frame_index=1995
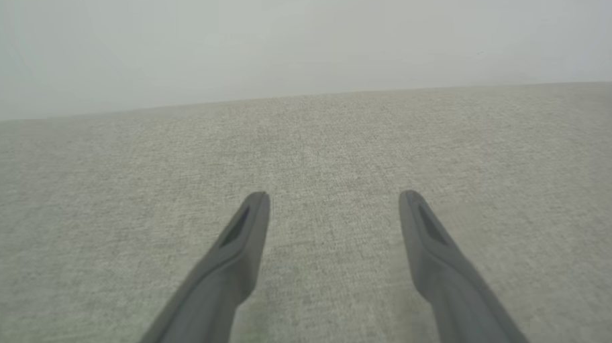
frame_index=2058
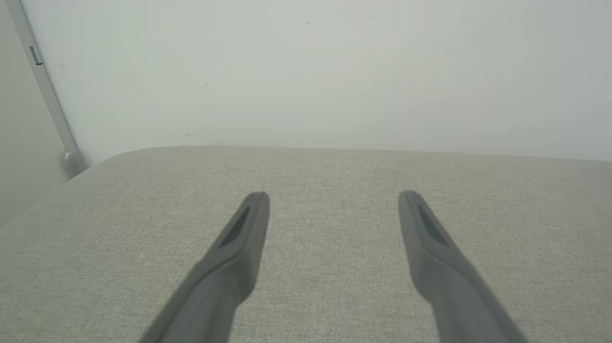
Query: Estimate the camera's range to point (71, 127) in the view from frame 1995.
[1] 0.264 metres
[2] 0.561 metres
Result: [1] 0.264 metres
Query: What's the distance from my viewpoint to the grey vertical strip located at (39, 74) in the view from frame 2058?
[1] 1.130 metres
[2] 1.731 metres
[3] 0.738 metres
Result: [3] 0.738 metres
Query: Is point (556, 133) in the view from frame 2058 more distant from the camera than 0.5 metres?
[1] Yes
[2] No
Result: [1] Yes
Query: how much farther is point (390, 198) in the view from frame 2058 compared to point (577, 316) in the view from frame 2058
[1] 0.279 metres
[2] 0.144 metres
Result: [2] 0.144 metres
